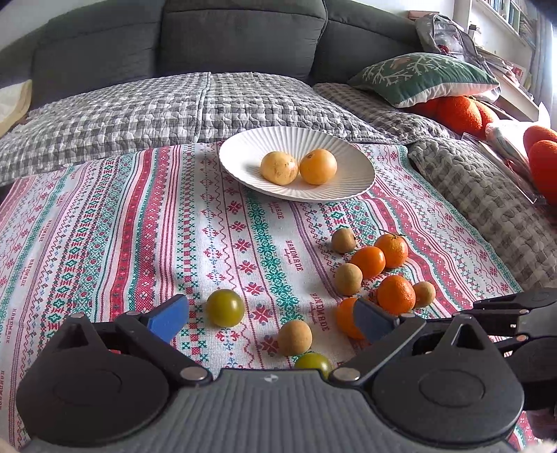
The range from the camera to pixel [383, 220] is 30.1 centimetres.
Pixel [376, 270] appears at a camera distance of 22.8 centimetres.
The camera's distance to pixel [197, 131] comes out to 39.9 centimetres.
Of the pair pixel [265, 48] and pixel [397, 87], the one farther out is pixel [265, 48].
